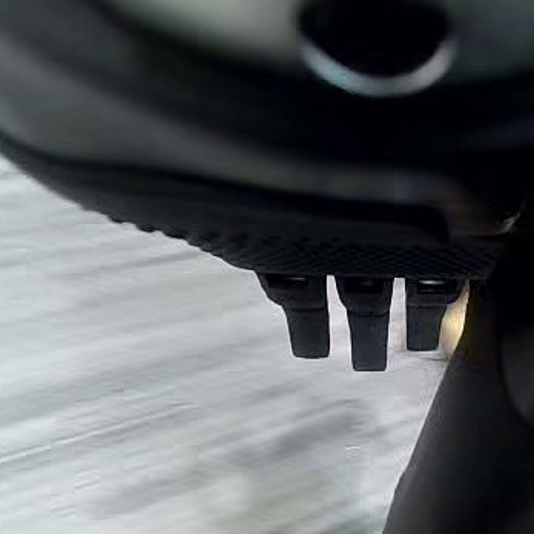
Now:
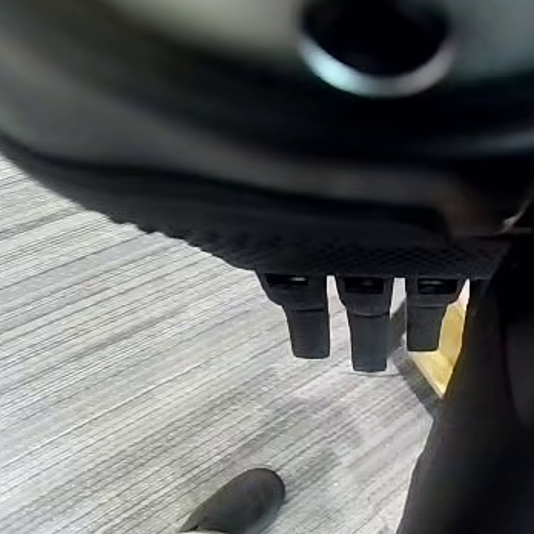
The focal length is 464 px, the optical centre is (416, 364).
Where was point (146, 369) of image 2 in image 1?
[150, 282]
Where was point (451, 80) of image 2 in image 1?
on the gripper
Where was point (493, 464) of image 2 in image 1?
on the gripper
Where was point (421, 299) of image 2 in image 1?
on the gripper
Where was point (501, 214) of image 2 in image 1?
on the gripper
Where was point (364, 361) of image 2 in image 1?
on the gripper
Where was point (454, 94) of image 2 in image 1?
on the gripper
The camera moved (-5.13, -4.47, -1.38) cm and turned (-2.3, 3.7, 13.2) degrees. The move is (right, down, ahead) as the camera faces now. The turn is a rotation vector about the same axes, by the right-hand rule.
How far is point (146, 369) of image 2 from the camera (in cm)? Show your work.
Same point in image 1: (150, 282)
Lens distortion: small
Corrected for the turn = (150, 282) rotated by (2.3, -3.7, -13.2) degrees = (93, 329)
Disparity in x = 93 - 146 = -53 px
Pixels from centre = 93 - 416 = -323 px
Depth = (focal length · move right - pixels from centre · move ahead) / disparity = (464 · (-5.13) - (-323) · (-1.38)) / (-53) = (-2380.32 - 445.74) / (-53) = -2826.06 / (-53) = 53.3 cm
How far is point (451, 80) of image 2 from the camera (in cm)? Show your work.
Same point in image 1: it moves with the camera, so can't triangulate
Depth ≈ 4.7 cm
